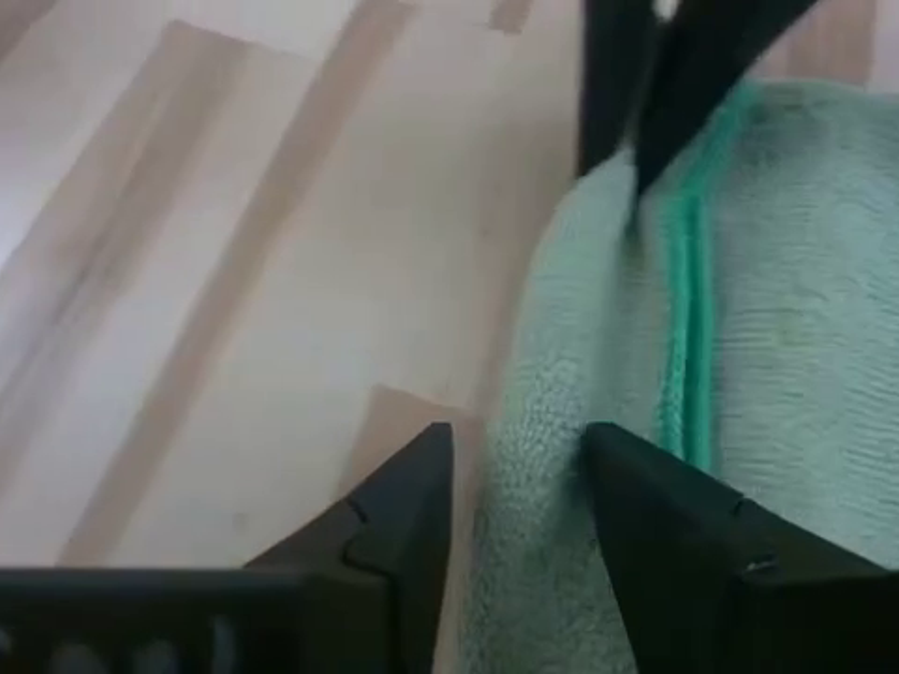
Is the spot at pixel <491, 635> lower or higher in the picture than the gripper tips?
In the picture, the spot at pixel <491, 635> appears lower than the gripper tips.
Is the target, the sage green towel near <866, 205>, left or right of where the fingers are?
That's right.
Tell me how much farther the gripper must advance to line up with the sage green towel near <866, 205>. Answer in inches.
About 1.9 inches, forward only.
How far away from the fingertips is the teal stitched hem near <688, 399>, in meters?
About 0.039 meters straight-line.
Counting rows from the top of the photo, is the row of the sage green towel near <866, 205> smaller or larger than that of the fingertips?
The row number is smaller for the sage green towel near <866, 205>.
